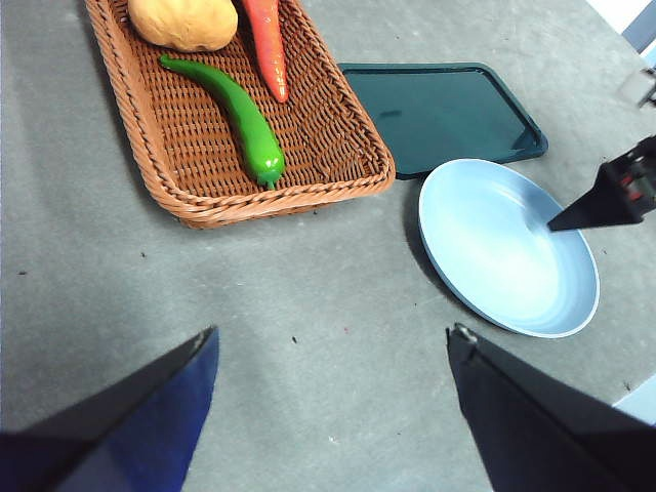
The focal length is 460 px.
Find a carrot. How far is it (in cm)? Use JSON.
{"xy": [269, 46], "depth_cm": 43.8}
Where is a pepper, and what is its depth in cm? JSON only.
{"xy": [256, 135], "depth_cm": 37.7}
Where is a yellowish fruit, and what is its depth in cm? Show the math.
Position in the image: (182, 18)
Endpoints: (133, 26), (237, 26)
Apparent span = 237 - 133 = 104 px
True span: about 8.9 cm
Distance = focal length * true span / apparent span = 460 * 8.9 / 104 = 39.4 cm
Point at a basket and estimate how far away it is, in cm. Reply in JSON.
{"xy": [145, 154], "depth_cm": 30.5}
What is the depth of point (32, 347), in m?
0.279
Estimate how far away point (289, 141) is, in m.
0.432
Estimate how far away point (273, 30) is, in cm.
44.0
